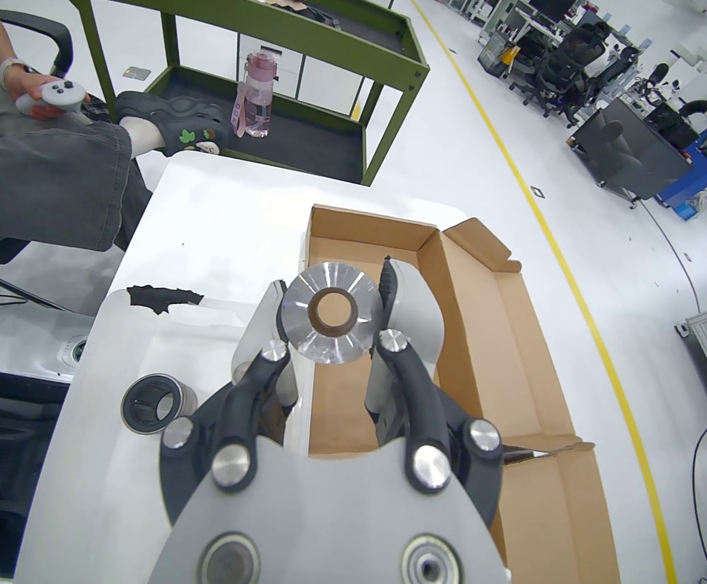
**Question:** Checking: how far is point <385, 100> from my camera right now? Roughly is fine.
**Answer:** 202 centimetres

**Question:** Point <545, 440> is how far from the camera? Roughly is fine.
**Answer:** 37 centimetres

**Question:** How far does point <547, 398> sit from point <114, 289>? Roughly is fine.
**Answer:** 68 centimetres

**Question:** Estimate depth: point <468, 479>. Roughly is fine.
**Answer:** 6 centimetres

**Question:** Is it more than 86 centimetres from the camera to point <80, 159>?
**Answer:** nope

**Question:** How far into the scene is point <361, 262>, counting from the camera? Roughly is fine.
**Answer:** 44 centimetres

